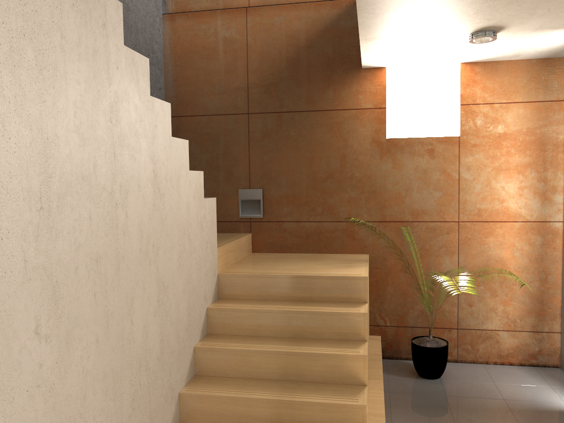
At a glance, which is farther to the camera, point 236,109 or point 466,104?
point 236,109

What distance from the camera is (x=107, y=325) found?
2.03 meters

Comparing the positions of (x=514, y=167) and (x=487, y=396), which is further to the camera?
(x=514, y=167)

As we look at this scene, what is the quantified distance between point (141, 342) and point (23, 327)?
84cm

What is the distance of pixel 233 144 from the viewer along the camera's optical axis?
4417 mm

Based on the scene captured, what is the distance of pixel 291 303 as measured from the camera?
3.32 meters

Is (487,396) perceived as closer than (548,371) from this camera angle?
Yes

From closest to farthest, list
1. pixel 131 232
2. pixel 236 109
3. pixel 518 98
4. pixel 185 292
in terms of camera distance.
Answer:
pixel 131 232
pixel 185 292
pixel 518 98
pixel 236 109

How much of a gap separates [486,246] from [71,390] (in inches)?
134

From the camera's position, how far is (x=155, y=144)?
248 centimetres

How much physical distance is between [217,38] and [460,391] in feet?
11.6

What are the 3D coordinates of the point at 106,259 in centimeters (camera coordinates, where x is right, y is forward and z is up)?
(-72, 202, -20)

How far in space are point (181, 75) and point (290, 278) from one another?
7.39ft

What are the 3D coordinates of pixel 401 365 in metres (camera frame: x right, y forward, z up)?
(1.01, 4.13, -1.31)

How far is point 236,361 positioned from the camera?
2.96 metres

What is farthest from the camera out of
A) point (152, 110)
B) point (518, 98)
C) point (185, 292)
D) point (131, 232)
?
point (518, 98)

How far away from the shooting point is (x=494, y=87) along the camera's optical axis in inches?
157

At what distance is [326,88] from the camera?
424 cm

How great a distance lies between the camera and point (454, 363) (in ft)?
13.7

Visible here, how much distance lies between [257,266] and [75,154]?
6.87ft

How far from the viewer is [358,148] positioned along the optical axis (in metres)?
4.22

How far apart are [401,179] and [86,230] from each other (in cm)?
292

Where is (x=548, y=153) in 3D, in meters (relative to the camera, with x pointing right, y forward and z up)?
(2.16, 3.95, 0.47)
